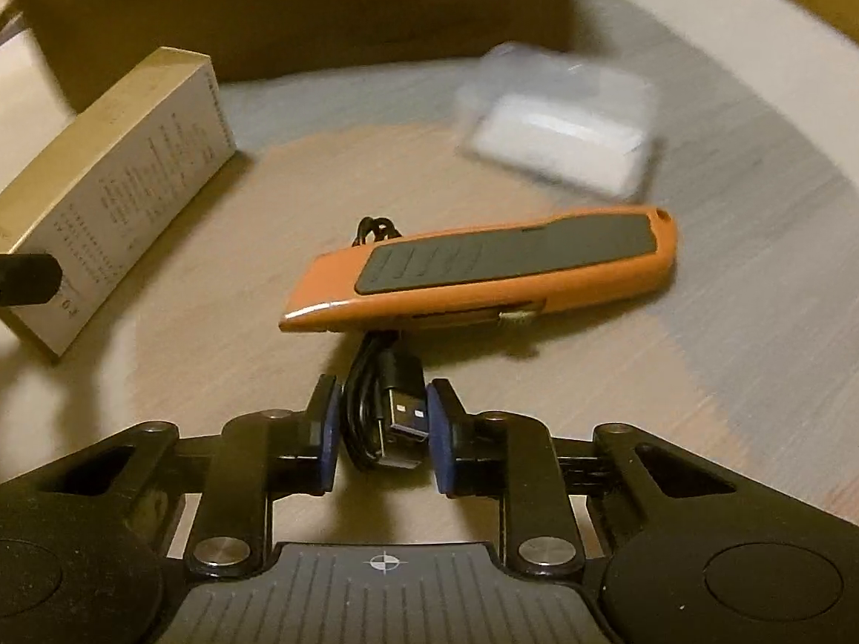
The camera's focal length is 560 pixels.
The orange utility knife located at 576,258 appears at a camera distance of 17.6 cm.
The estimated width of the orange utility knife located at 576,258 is 3.1 cm.
